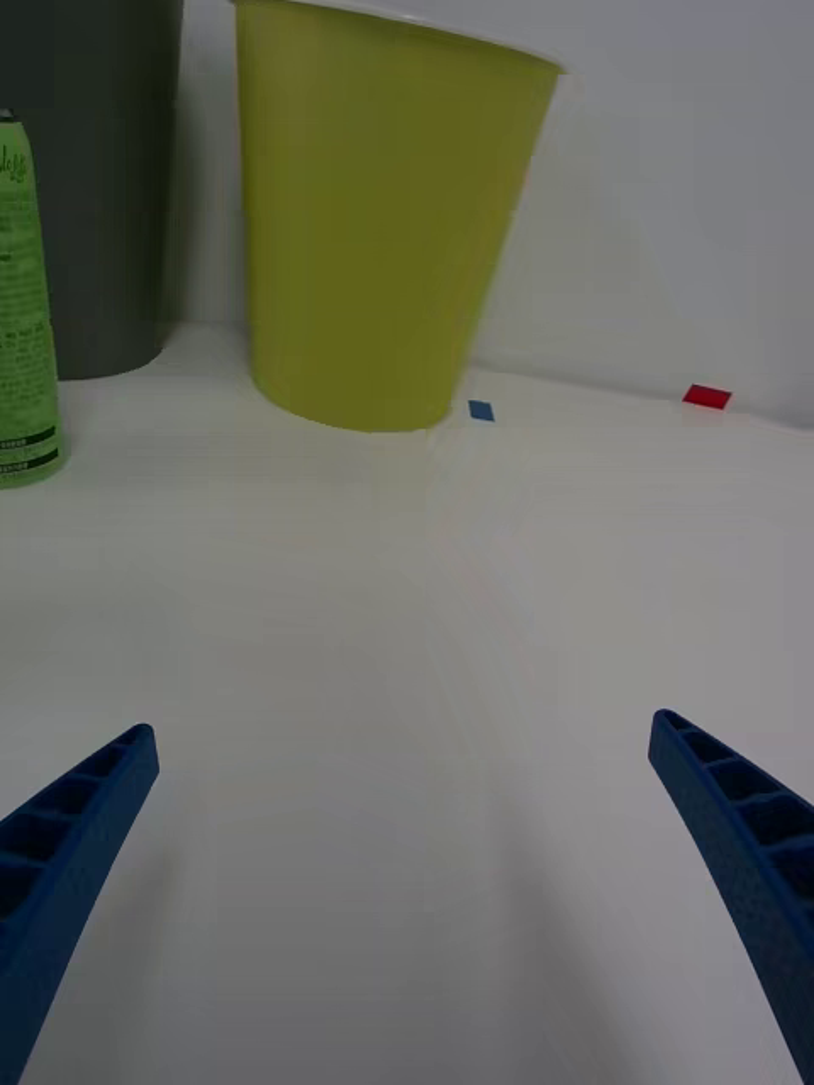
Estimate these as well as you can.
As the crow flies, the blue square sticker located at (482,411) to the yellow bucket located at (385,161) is 213 mm.
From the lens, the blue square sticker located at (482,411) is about 532 mm away.
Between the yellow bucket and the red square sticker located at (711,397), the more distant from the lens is the red square sticker.
